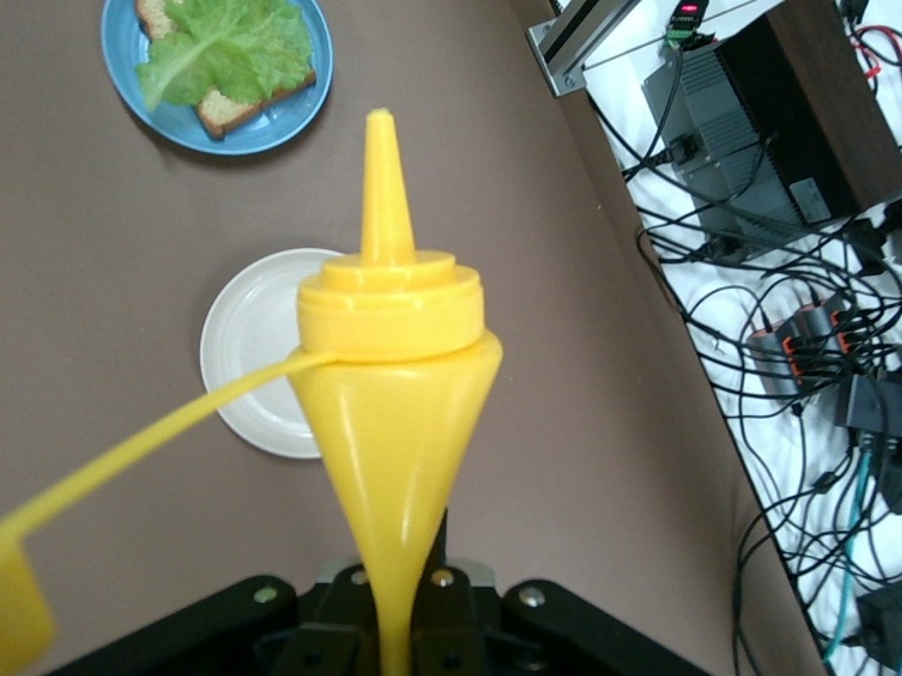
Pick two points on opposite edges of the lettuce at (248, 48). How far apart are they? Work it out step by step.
Actual size ≈ 13.8 cm
Endpoints: (150, 56), (310, 43)
Size in pixels = √((310 − 150)² + (56 − 43)²) = 161 px
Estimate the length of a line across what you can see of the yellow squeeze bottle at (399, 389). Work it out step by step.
Actual size ≈ 3.9 cm
Endpoints: (308, 418), (500, 359)
Size in pixels = √((500 − 308)² + (418 − 359)²) = 201 px
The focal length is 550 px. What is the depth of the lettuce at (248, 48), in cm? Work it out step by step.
Depth = focal length × actual size ÷ size in pixels = 550 × 13.8 ÷ 161 = 47.1 cm
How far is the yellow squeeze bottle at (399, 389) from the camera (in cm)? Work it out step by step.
Depth = focal length × actual size ÷ size in pixels = 550 × 3.9 ÷ 201 = 10.7 cm
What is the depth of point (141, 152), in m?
0.503
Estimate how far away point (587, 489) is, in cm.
61.1
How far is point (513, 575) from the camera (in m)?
0.589
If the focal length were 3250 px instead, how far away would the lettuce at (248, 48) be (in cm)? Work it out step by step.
Depth = focal length × actual size ÷ size in pixels = 3250 × 13.8 ÷ 161 = 278.6 cm
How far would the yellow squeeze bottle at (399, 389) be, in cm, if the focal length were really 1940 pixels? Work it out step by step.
Depth = focal length × actual size ÷ size in pixels = 1940 × 3.9 ÷ 201 = 37.6 cm
